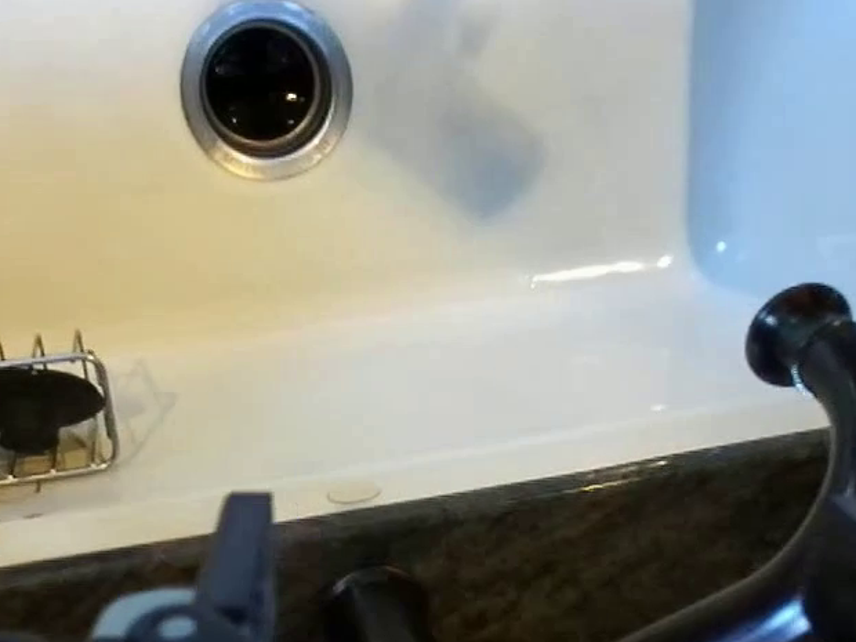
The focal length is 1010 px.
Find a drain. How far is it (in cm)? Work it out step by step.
Pixel: (264, 68)
Edges: (182, 88), (351, 88)
Size in the image = 351 - 182 = 169 px
Actual size ≈ 11.0 cm
Distance from the camera = focal length · actual size / size in the image = 1010 · 11.0 / 169 = 65.7 cm
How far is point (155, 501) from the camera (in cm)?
55.9
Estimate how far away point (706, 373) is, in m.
0.642
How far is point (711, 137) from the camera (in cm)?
70.3
